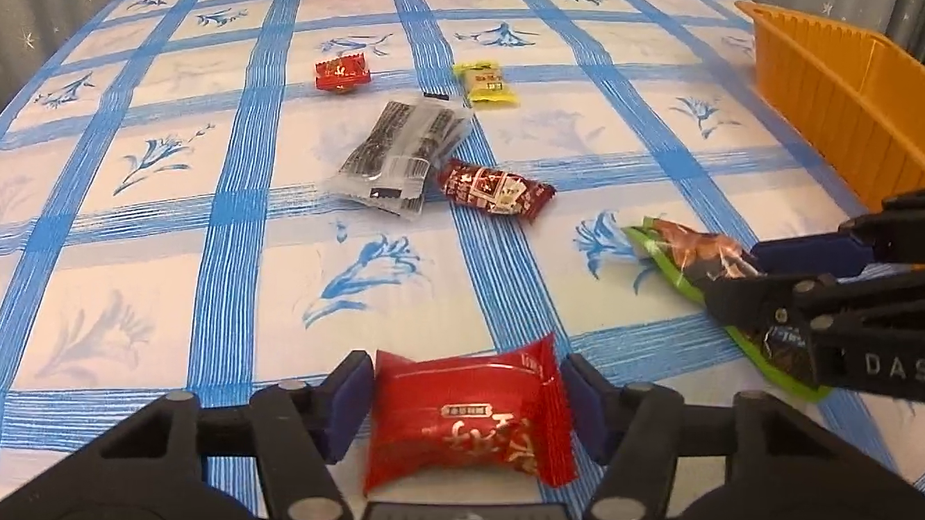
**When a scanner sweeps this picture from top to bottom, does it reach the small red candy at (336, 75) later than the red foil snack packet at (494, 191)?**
no

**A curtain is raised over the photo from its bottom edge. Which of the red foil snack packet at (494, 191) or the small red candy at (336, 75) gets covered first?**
the red foil snack packet

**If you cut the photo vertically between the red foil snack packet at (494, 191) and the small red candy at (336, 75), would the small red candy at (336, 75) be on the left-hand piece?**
yes

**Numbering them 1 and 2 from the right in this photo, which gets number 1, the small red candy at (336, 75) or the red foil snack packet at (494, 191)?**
the red foil snack packet

